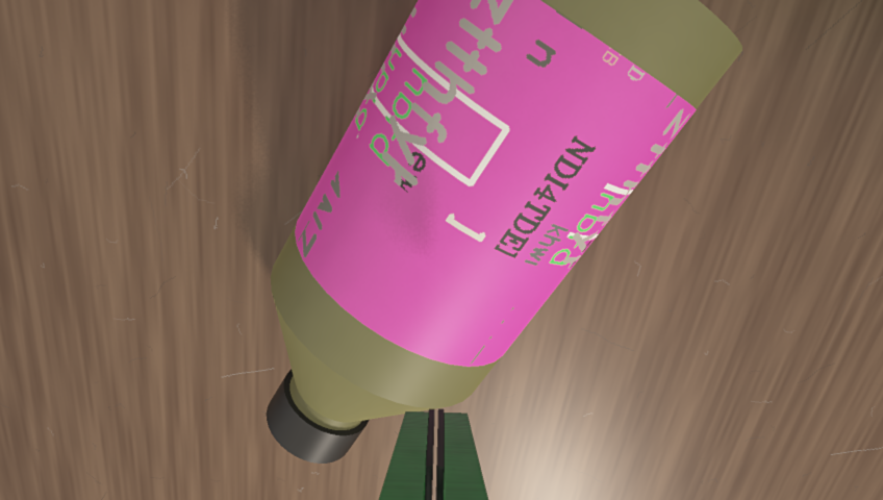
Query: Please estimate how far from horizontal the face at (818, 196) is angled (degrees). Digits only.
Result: 0
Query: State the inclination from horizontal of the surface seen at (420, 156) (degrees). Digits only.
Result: 30
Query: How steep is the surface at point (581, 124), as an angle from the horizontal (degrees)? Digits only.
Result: 10
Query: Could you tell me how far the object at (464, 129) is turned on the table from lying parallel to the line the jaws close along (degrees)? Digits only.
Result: 60
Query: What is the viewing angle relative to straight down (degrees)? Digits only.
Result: 25
